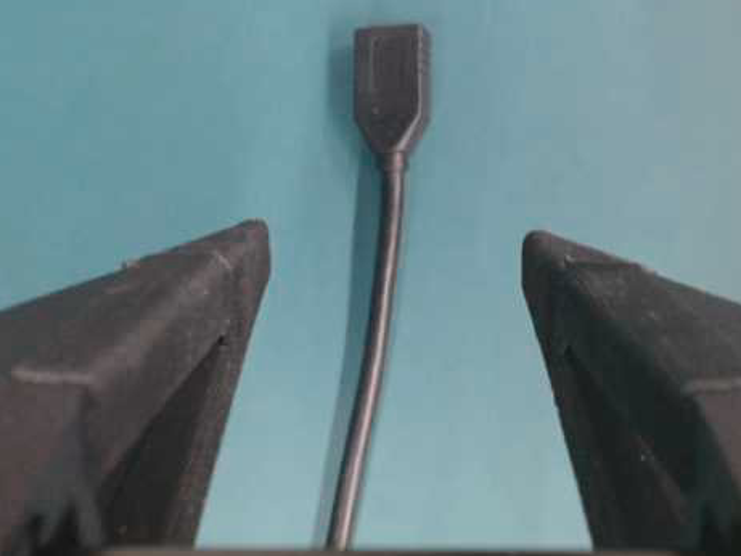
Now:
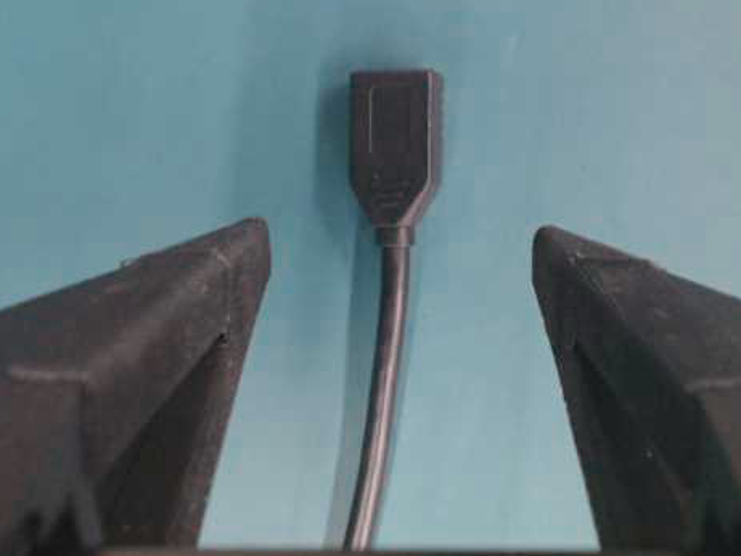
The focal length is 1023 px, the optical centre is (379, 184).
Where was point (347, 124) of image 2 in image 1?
[351, 75]
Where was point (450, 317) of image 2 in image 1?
[439, 239]
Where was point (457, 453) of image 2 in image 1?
[446, 359]
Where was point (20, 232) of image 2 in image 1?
[69, 165]
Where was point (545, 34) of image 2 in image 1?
[517, 1]
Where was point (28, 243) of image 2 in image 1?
[76, 175]
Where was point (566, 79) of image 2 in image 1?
[535, 38]
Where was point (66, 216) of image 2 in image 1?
[110, 152]
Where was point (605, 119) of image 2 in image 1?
[568, 71]
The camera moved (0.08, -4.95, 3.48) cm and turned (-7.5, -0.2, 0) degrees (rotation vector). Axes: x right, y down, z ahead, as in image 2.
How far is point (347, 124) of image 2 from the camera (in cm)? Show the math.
In image 1: (351, 75)
Lens distortion: small
With the camera's turn undone = (351, 75) rotated by (7.5, 0.2, 0) degrees = (354, -63)
Disparity in y = -63 - 124 = -187 px
Pixels from centre = -63 - 184 = -247 px
Depth = (focal length * move down - pixels from centre * move ahead) / disparity = (1023 * (-4.95) - (-247) * 3.48) / (-187) = (-5063.85 - (-859.56)) / (-187) = -4204.29 / (-187) = 22.5 cm
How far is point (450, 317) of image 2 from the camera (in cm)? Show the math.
In image 1: (439, 239)
Lens distortion: small
With the camera's turn undone = (439, 239) rotated by (7.5, 0.2, 0) degrees = (443, 105)
Disparity in y = 105 - 317 = -212 px
Pixels from centre = 105 - 184 = -79 px
Depth = (focal length * move down - pixels from centre * move ahead) / disparity = (1023 * (-4.95) - (-79) * 3.48) / (-212) = (-5063.85 - (-274.92)) / (-212) = -4788.93 / (-212) = 22.6 cm
